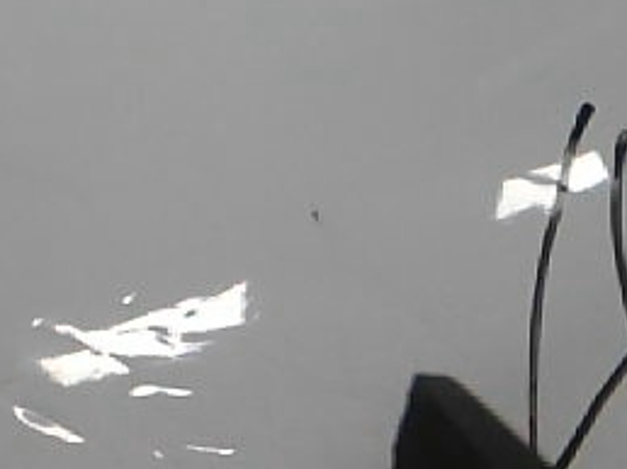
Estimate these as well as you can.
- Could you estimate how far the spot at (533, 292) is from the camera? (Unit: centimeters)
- Its depth is about 28.4 cm.
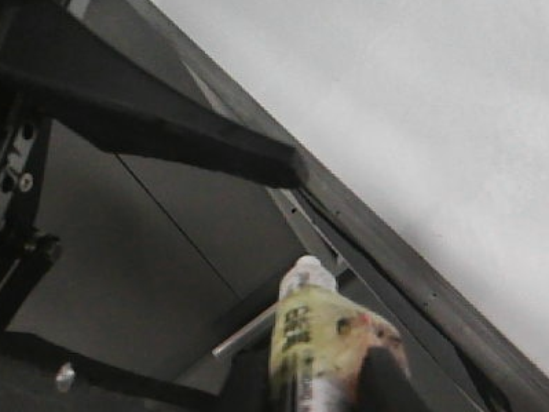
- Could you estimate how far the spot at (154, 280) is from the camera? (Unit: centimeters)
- Its depth is about 122.7 cm.
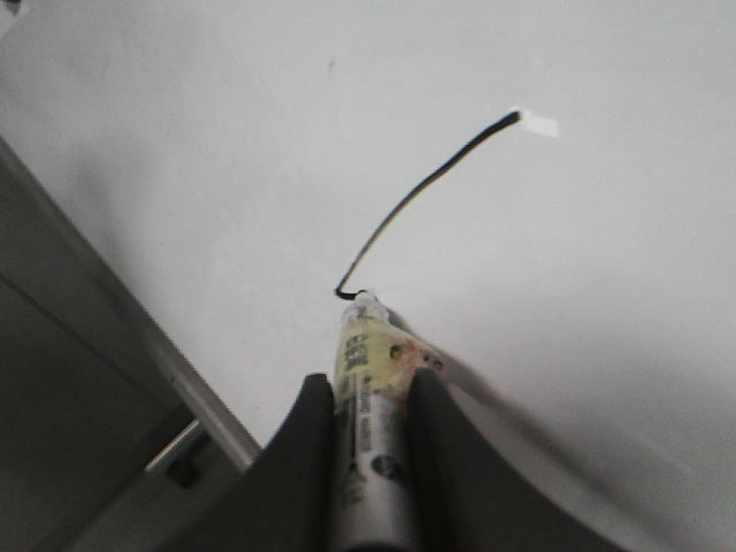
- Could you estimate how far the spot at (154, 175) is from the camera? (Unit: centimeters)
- Its depth is about 32.4 cm.
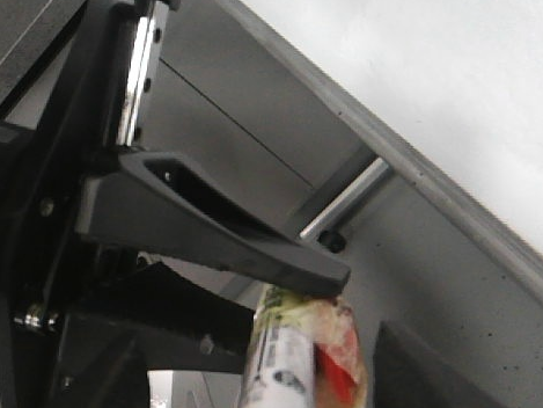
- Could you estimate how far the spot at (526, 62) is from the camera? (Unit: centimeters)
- Its depth is about 22.9 cm.
